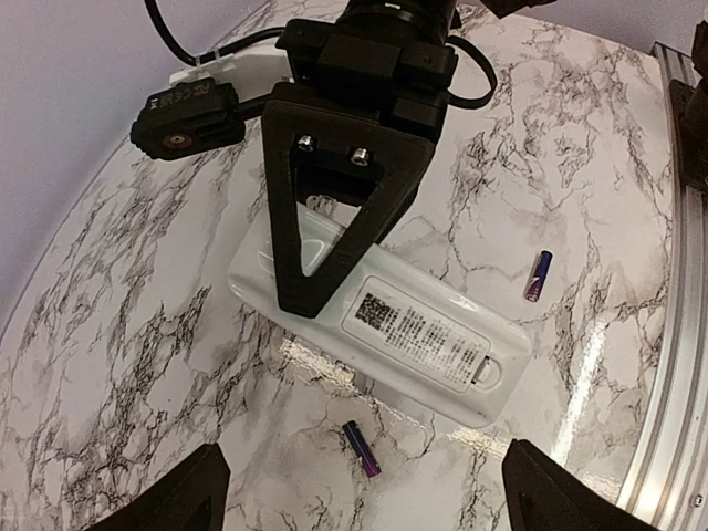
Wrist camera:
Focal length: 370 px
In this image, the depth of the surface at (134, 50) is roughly 18 inches.
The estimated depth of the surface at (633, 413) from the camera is 8 inches.
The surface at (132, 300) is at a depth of 13 inches.
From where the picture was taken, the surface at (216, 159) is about 16 inches away.
